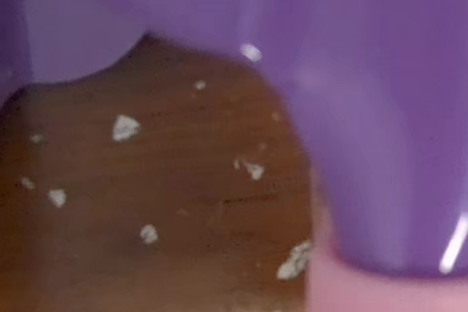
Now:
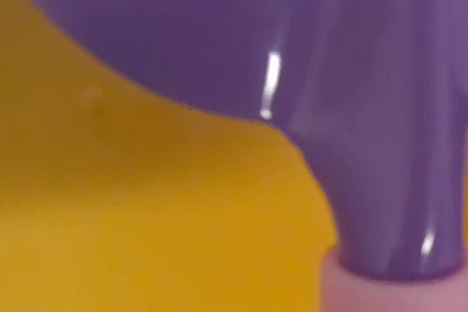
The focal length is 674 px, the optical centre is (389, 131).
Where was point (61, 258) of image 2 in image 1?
out of view
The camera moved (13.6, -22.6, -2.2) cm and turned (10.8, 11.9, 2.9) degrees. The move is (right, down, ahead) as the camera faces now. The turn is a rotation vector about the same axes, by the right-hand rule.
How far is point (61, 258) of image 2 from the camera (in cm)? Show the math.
In image 1: out of view, so can't triangulate
Depth by eye: about 15.2 cm
